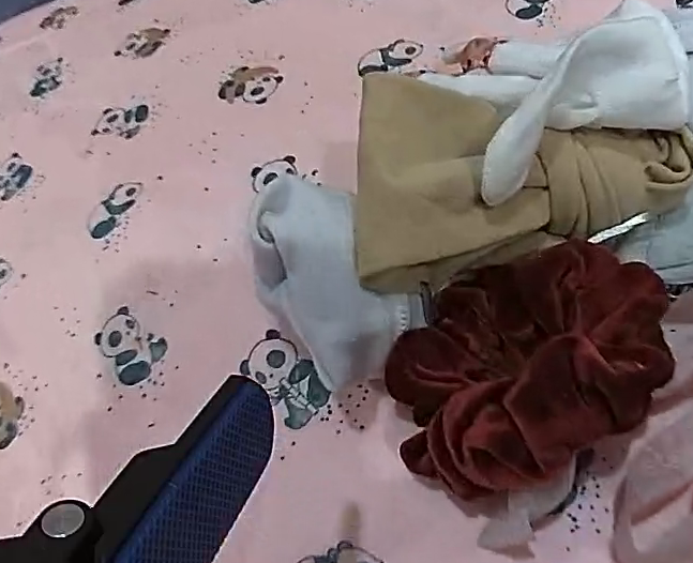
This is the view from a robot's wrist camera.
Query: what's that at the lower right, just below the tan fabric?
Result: a dark red velvet scrunchie
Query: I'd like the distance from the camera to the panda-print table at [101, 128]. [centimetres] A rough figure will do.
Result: around 33 cm
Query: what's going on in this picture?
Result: a gripper jaw is near a small pile of fabric items, including a dark red scrunchie and a tan bow, on a pink sheet printed with pandas.
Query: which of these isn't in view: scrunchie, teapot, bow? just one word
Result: teapot
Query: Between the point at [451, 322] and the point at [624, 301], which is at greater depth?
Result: the point at [451, 322]
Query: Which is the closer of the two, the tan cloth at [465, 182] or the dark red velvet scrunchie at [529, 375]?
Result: the dark red velvet scrunchie
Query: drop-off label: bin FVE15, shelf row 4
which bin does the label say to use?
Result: the label says bin FVE15.
